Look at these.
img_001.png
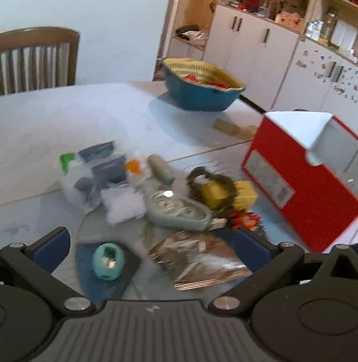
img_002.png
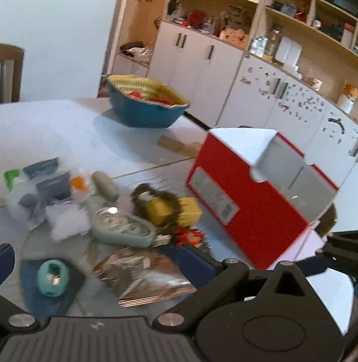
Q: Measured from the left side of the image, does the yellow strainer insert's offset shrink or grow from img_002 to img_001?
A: grow
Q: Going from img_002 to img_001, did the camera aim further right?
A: no
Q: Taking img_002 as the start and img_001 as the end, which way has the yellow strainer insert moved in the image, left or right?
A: right
